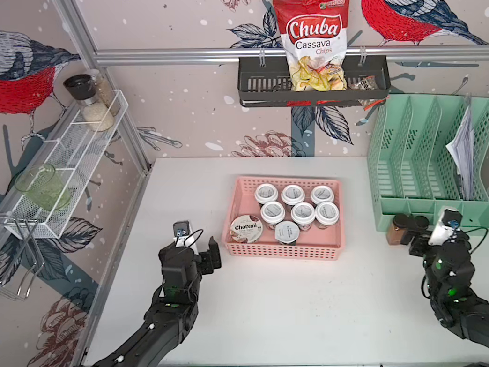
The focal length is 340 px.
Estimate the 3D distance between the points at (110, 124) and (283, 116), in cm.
53.0
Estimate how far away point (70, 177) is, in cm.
70.4
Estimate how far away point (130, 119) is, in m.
1.128
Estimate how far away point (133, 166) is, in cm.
124.4
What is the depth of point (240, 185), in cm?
110.1
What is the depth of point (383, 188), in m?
1.172
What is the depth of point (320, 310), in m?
0.895
